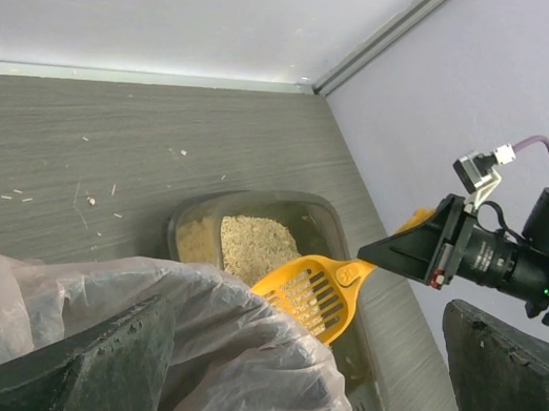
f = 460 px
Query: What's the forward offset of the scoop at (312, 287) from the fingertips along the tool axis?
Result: It's 22.2 centimetres.
